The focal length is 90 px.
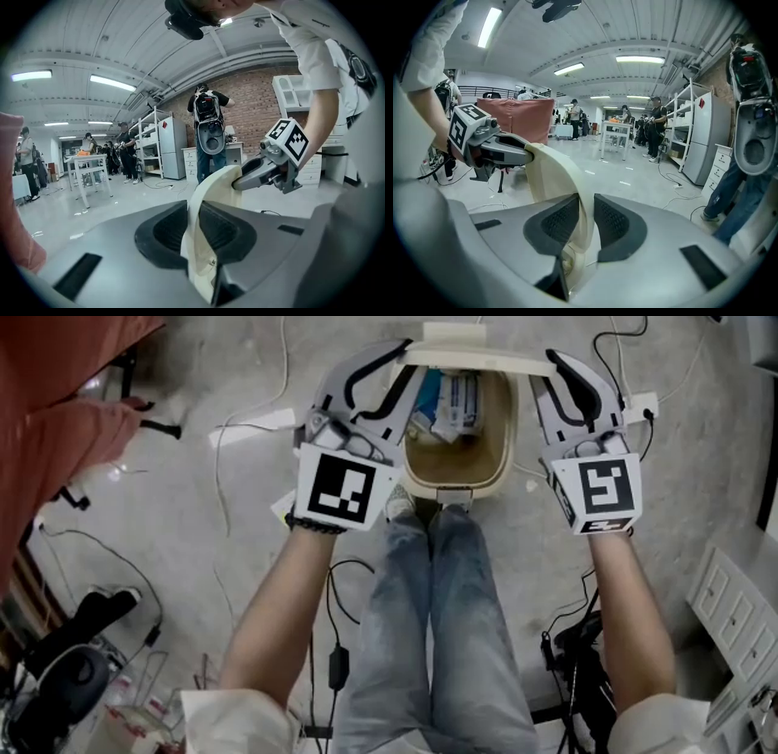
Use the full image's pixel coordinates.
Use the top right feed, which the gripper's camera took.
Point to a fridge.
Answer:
[705, 141]

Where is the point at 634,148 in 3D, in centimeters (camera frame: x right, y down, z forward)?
(185.6, -5.1, 333.3)

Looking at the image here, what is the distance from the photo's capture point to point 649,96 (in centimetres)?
412.9

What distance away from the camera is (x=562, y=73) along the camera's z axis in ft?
10.129

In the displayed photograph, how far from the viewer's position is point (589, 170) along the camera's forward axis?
1.460 meters

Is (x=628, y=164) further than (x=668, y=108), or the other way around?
(x=668, y=108)

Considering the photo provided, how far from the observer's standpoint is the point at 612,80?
330.9 centimetres

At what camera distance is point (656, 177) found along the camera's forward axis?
1.276 metres

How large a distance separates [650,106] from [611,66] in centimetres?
350.7

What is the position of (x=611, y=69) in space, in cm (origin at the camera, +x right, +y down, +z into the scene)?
(86.4, -303.1, 265.5)

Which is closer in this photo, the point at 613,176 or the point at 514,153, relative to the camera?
the point at 514,153

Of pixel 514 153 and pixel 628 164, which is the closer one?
pixel 514 153

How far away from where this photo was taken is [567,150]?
2.418 m

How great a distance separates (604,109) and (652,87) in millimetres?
2738

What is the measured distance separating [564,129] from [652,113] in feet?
10.342

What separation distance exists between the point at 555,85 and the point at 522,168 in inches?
192.62

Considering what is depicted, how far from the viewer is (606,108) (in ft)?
15.830

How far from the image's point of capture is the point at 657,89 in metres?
3.186
